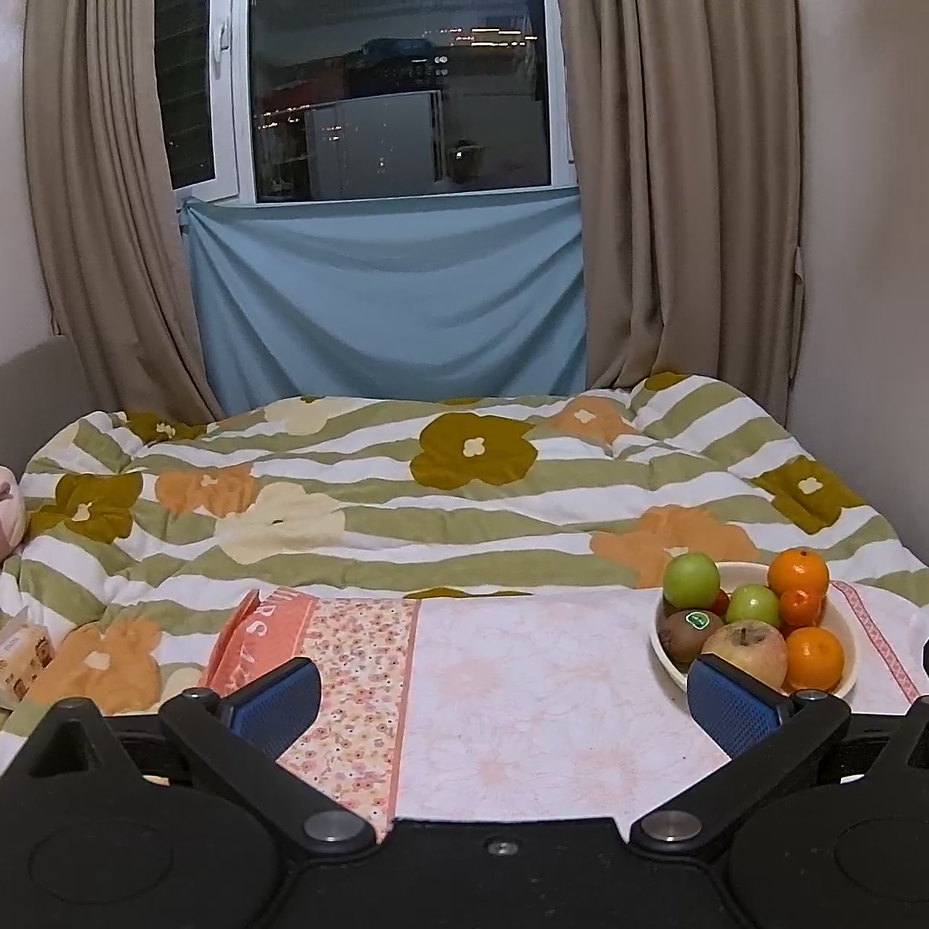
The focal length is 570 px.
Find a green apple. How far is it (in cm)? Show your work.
Position in the image: (694, 579)
Edge pixels: (691, 553), (691, 608)
Apparent size = 608 - 553 = 55 px
Physical size ≈ 4.9 cm
Distance = focal length × physical size / apparent size = 570 × 4.9 / 55 = 50.8 cm
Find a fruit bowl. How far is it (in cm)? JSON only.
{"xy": [839, 620], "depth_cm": 46.6}
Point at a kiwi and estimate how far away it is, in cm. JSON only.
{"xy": [685, 630], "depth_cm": 45.4}
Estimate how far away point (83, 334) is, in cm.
126.8
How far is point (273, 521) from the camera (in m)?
1.01
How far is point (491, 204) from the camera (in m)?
1.40
